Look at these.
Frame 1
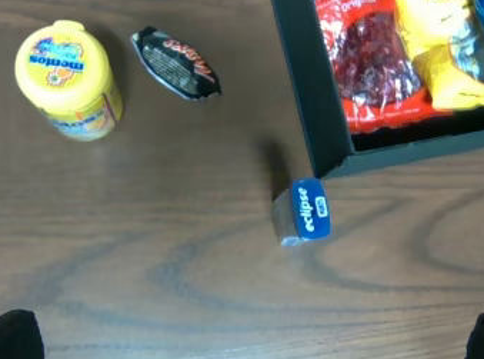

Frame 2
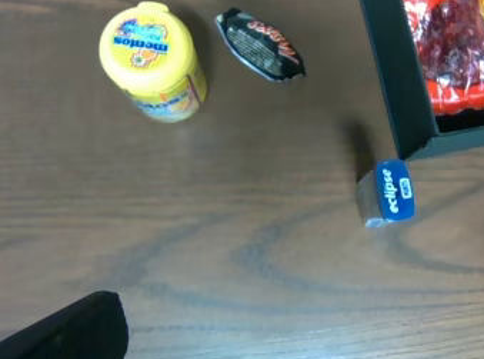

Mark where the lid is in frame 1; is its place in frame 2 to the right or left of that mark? right
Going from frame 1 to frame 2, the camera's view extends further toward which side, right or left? left
